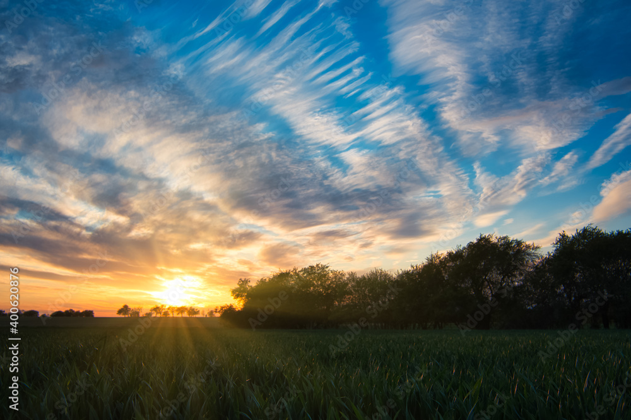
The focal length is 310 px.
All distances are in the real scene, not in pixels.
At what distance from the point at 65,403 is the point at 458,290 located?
60407 millimetres

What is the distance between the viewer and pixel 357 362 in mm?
5895

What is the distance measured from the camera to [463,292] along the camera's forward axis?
54.7m

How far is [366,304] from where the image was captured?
242 ft

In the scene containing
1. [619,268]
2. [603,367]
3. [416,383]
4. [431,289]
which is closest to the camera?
[416,383]

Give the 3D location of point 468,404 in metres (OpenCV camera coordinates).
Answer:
(1.29, 1.64, 2.63)

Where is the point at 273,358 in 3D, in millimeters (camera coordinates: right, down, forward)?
(-813, 2874, 6031)

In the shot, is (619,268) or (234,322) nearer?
(619,268)

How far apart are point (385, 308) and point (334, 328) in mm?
11815

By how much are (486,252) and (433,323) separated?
17236 mm

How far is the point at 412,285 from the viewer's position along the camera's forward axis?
2440 inches

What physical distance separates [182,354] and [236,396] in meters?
5.11

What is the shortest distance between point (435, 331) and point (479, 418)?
32.6m

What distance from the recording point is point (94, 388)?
3158 mm

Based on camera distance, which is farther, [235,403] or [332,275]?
[332,275]

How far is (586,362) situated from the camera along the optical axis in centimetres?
507

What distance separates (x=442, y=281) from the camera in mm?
60719

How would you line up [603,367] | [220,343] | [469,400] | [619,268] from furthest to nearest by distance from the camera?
[619,268], [220,343], [603,367], [469,400]

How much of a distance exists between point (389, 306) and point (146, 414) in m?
67.7

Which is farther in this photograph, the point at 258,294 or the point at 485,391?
the point at 258,294

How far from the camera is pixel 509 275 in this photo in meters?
55.8

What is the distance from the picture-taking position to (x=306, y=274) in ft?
256

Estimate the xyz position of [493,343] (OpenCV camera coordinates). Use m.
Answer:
(5.40, 4.05, 9.42)
